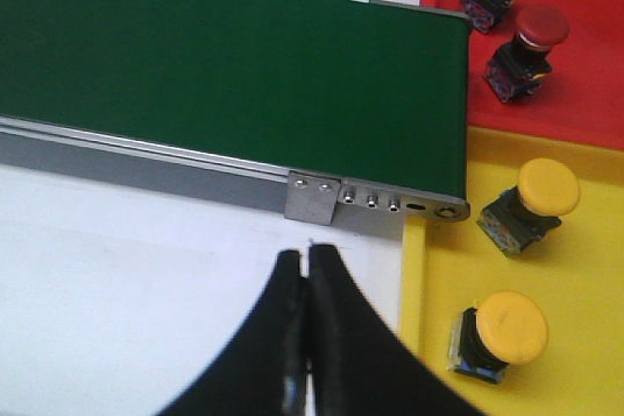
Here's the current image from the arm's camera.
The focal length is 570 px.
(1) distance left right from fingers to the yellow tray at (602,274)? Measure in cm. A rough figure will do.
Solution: Close to 20 cm to the right.
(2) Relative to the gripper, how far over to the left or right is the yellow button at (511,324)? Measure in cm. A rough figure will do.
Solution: About 11 cm to the right.
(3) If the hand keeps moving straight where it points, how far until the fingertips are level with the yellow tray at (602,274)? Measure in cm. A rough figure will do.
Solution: I'd say 25 cm.
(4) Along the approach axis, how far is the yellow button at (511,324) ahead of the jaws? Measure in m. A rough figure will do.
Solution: Around 0.15 m to go.
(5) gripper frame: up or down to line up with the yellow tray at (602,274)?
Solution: It's down.
